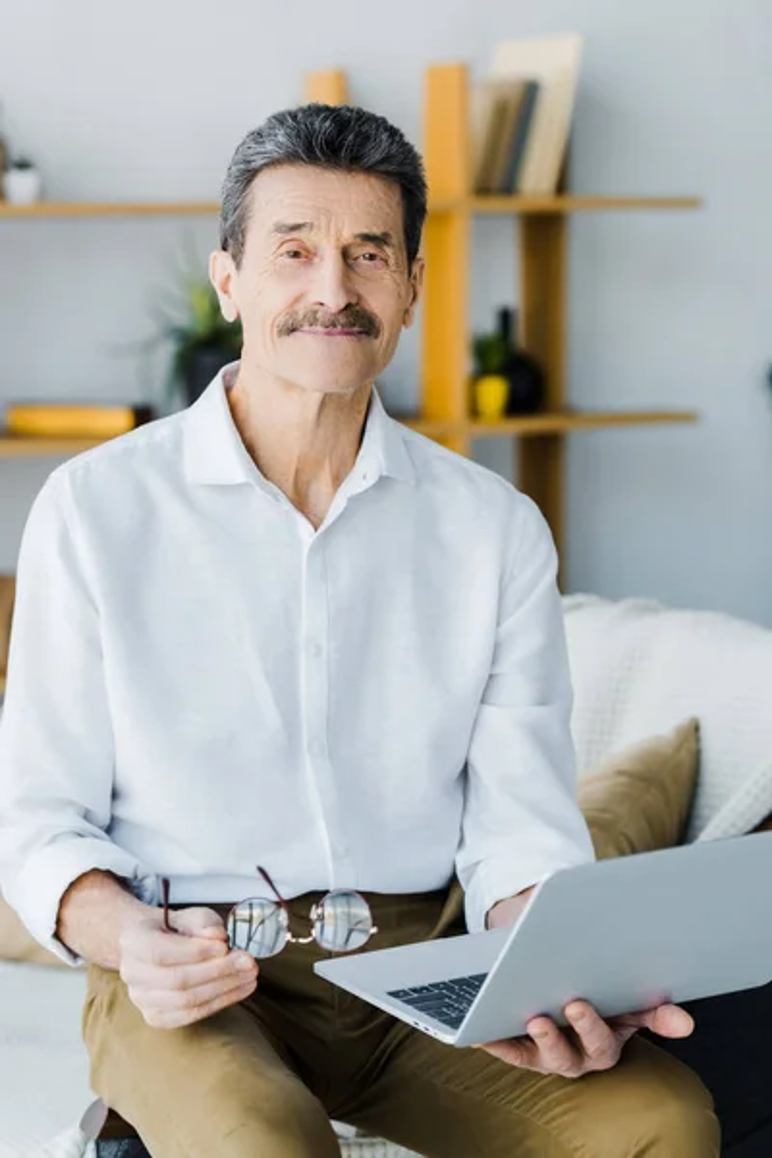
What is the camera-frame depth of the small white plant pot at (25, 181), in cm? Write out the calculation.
Opposite edges: (22, 158), (22, 204)
Physical span across the line of sight ≈ 9.4 cm
Apparent span = 204 - 158 = 46 px
Focal length ≈ 1810 px
Distance from the camera = focal length * physical span / apparent span = 1810 * 9.4 / 46 = 369.9 cm
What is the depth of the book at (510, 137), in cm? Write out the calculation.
Opposite edges: (518, 82), (505, 192)
Physical span across the line of sight ≈ 24.2 cm
Apparent span = sqrt((518 - 505)^2 + (192 - 82)^2) = 111 px
Distance from the camera = focal length * physical span / apparent span = 1810 * 24.2 / 111 = 394.6 cm
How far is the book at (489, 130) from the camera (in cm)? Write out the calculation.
Opposite edges: (490, 82), (486, 192)
Physical span across the line of sight ≈ 23.8 cm
Apparent span = sqrt((490 - 486)^2 + (192 - 82)^2) = 110 px
Distance from the camera = focal length * physical span / apparent span = 1810 * 23.8 / 110 = 391.6 cm
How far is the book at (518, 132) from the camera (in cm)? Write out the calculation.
Opposite edges: (532, 81), (506, 193)
Physical span across the line of sight ≈ 25.2 cm
Apparent span = sqrt((532 - 506)^2 + (193 - 81)^2) = 115 px
Distance from the camera = focal length * physical span / apparent span = 1810 * 25.2 / 115 = 396.6 cm
